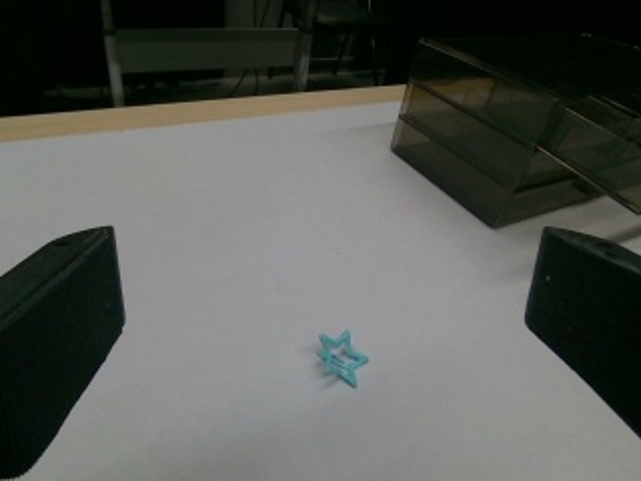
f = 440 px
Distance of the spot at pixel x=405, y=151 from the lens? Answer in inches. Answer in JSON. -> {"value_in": 15.9}
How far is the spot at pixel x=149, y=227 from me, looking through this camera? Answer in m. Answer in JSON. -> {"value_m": 0.284}
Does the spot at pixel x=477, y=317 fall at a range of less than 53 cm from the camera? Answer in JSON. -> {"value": true}
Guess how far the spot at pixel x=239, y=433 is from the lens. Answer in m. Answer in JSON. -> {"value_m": 0.187}
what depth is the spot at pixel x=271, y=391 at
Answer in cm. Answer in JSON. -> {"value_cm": 20.5}
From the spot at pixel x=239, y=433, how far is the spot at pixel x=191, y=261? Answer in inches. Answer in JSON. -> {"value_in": 4.5}
